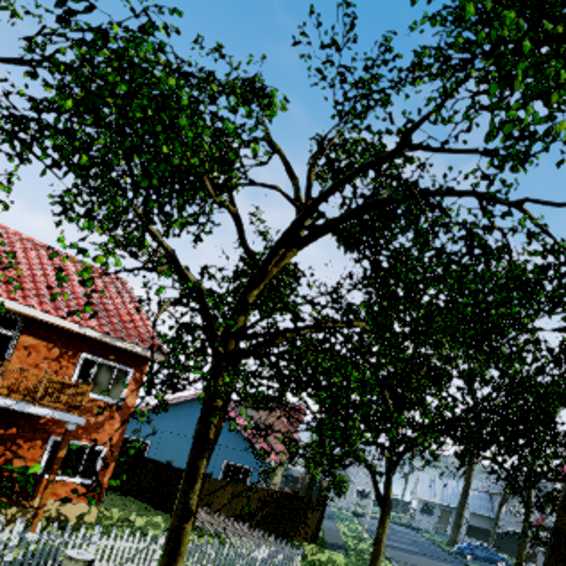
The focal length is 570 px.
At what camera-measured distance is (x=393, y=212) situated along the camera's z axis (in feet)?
55.1

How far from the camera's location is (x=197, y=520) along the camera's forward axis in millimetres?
25717

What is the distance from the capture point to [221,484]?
88.4 ft

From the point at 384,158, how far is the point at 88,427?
49.9ft

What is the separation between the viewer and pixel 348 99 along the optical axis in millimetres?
13920

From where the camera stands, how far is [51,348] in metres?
21.0

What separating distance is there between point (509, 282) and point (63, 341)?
53.6 ft

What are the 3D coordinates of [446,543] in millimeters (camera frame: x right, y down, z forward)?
(15311, 24390, 48965)

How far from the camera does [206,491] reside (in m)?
26.5

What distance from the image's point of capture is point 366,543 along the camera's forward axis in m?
37.1

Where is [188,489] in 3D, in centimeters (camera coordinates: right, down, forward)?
(-216, 506, 1387)

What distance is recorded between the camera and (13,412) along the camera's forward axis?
20.2 metres

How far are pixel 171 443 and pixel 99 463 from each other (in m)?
18.2

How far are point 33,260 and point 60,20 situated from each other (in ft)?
56.0

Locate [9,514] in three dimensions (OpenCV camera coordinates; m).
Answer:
(-7.91, 7.04, 17.96)

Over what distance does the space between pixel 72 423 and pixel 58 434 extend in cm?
311

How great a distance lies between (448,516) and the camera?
2804 inches
